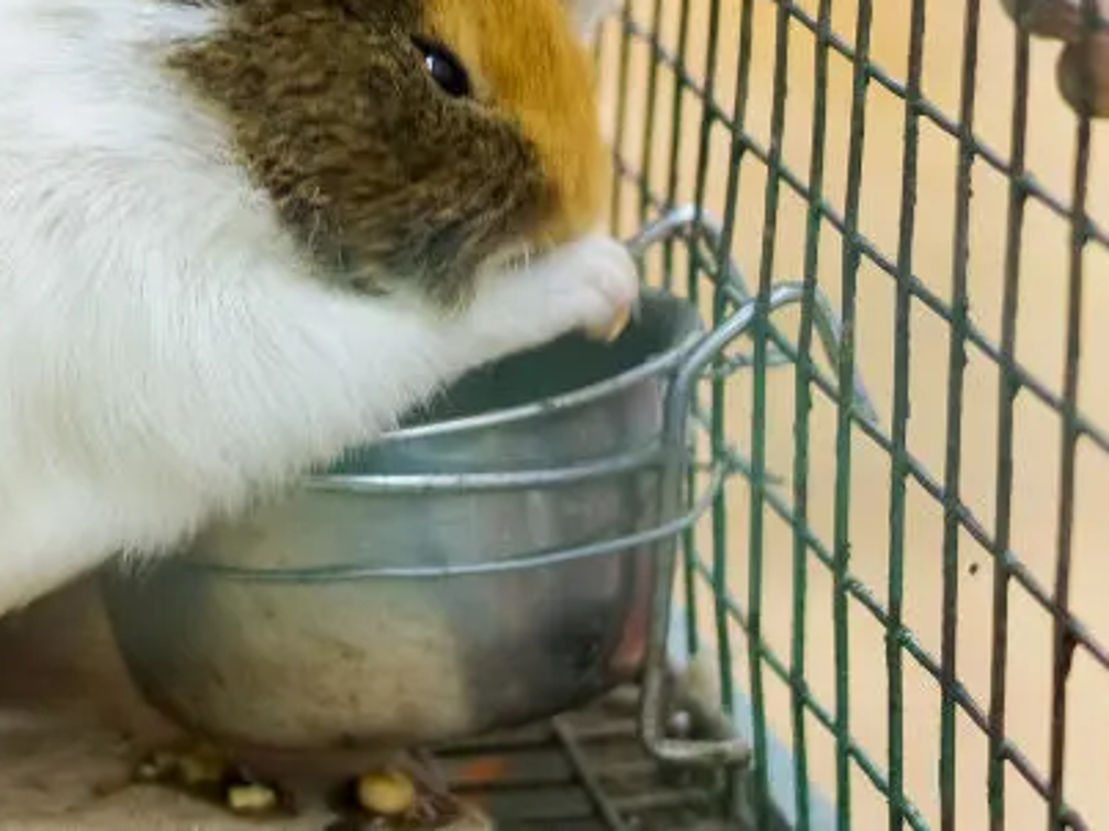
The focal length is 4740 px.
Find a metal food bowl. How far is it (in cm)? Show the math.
Pixel: (438, 562)
Opposite edges: (158, 705), (725, 331)
Apparent size = sqrt((725 - 158)^2 + (705 - 331)^2) = 679 px
Physical size: about 9.7 cm
Depth = focal length * physical size / apparent size = 4740 * 9.7 / 679 = 67.7 cm
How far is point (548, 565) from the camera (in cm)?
67.8
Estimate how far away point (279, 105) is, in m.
0.66
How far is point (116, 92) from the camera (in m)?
0.66
